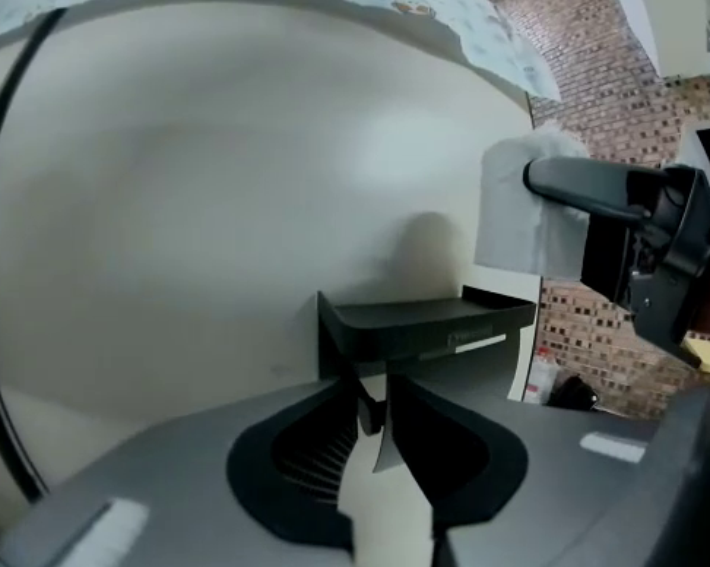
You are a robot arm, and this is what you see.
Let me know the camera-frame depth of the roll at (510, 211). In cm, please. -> Close to 13.1 cm.
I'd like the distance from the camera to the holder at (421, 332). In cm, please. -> 12.0 cm, roughly.
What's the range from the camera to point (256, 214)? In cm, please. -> Depth: 18.1 cm.
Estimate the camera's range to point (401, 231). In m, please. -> 0.227 m, roughly.
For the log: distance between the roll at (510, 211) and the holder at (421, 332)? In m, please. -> Somewhere around 0.109 m.
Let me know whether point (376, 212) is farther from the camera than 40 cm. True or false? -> false
